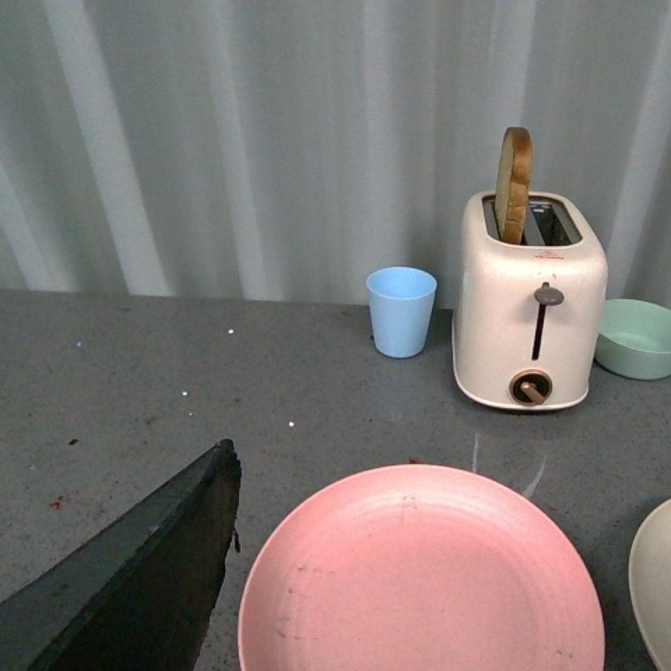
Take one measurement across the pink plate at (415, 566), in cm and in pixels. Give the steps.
Actual size ≈ 22.8 cm
Opposite edges: (252, 567), (585, 567)
Apparent size = 585 − 252 = 333 px
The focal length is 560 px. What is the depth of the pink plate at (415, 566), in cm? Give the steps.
Distance from the camera = focal length × actual size / apparent size = 560 × 22.8 / 333 = 38.3 cm
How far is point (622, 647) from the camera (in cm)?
36.6
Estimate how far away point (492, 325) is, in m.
0.51
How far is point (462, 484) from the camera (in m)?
0.46
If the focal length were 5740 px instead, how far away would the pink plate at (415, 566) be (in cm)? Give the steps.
Distance from the camera = focal length × actual size / apparent size = 5740 × 22.8 / 333 = 393.0 cm
